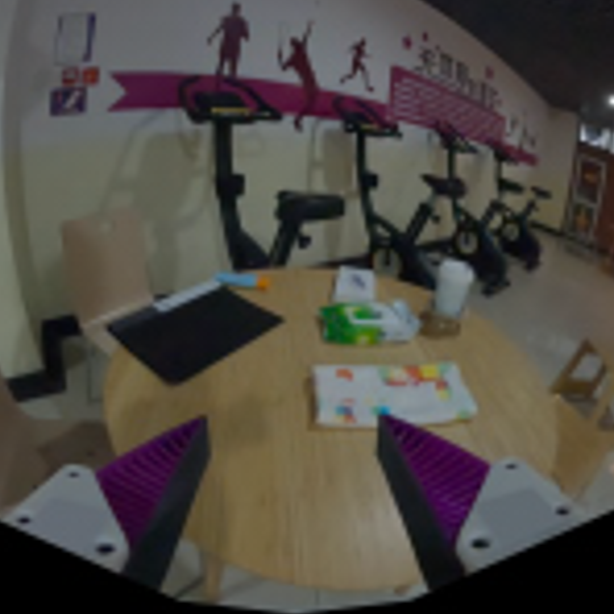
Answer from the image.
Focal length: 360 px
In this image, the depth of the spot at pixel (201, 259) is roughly 237 cm.
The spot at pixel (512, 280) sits 352 cm from the camera.
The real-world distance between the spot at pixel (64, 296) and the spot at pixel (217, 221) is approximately 112 cm.
